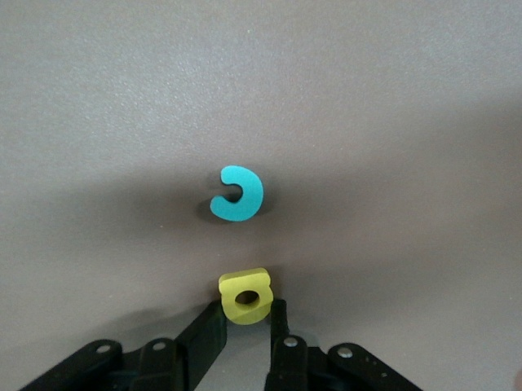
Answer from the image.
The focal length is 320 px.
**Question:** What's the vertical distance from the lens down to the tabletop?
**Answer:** 14.8 centimeters

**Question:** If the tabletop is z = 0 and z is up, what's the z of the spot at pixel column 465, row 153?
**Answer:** 0.0 centimeters

